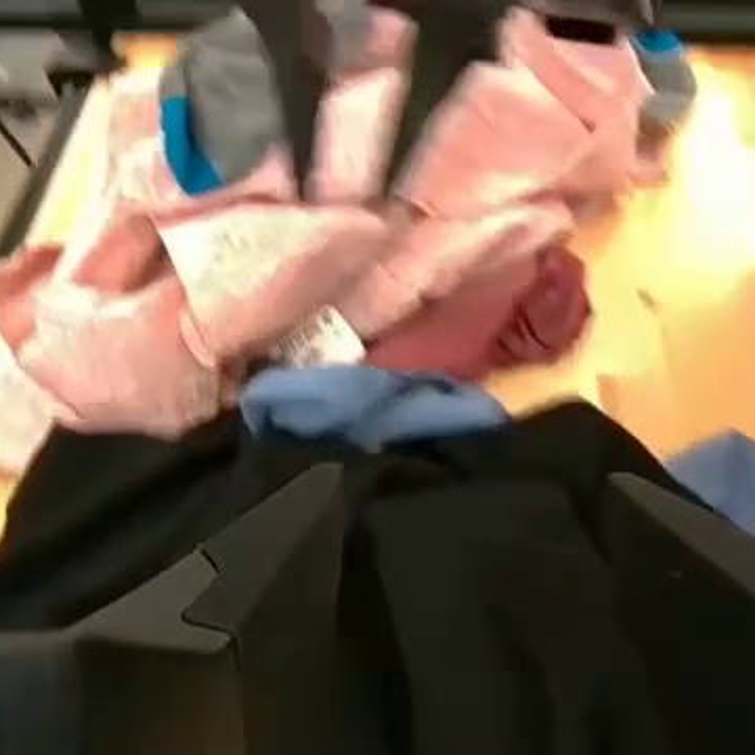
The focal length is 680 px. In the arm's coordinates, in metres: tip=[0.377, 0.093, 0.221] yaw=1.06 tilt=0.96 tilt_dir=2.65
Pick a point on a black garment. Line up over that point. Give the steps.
Black garment: at (498, 670)
Going straight down, the gripper lands at: (460, 665)
Offset right in the picture ≈ 0.012 m
Offset up in the picture ≈ -0.001 m
Picture right, in the arm's axes = (cos(yaw), sin(yaw)) = (cos(1.06), sin(1.06)) = (0.489, 0.872)
Picture up, in the arm's axes = (-sin(yaw), cos(yaw)) = (-0.872, 0.489)
Move = offset right × picture right + offset up × picture up = 0.012 × (0.489, 0.872) + (-0.001) × (-0.872, 0.489) = (0.007, 0.010) m
Goal = tip + move = (0.377, 0.093) + (0.007, 0.010) = (0.384, 0.103) m
Length of the move = √(0.007² + 0.010²) = 0.012 m
Lined up already (within 0.02 m)? 0.012 < 0.02, so yes
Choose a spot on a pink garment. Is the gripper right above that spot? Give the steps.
Pink garment: at (510, 317)
Going straight down, the gripper lands at: (460, 665)
Offset right in the picture ≈ 0.037 m
Offset up in the picture ≈ 0.203 m
Picture right, in the arm's axes = (cos(yaw), sin(yaw)) = (cos(1.06), sin(1.06)) = (0.489, 0.872)
Picture up, in the arm's axes = (-sin(yaw), cos(yaw)) = (-0.872, 0.489)
Move = offset right × picture right + offset up × picture up = 0.037 × (0.489, 0.872) + 0.203 × (-0.872, 0.489) = (-0.159, 0.132) m
Goal = tip + move = (0.377, 0.093) + (-0.159, 0.132) = (0.218, 0.225) m
Length of the move = √((-0.159)² + 0.132²) = 0.207 m
Lined up (within 0.02 m)? 0.207 ≥ 0.02, so no
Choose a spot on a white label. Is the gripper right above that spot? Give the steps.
White label: at (324, 342)
Going straight down, the gripper lands at: (460, 665)
Offset right in the picture ≈ -0.066 m
Offset up in the picture ≈ 0.177 m
Picture right, in the arm's axes = (cos(yaw), sin(yaw)) = (cos(1.06), sin(1.06)) = (0.489, 0.872)
Picture up, in the arm's axes = (-sin(yaw), cos(yaw)) = (-0.872, 0.489)
Move = offset right × picture right + offset up × picture up = -0.066 × (0.489, 0.872) + 0.177 × (-0.872, 0.489) = (-0.187, 0.029) m
Goal = tip + move = (0.377, 0.093) + (-0.187, 0.029) = (0.190, 0.122) m
Length of the move = √((-0.187)² + 0.029²) = 0.189 m
Lined up (within 0.02 m)? 0.189 ≥ 0.02, so no
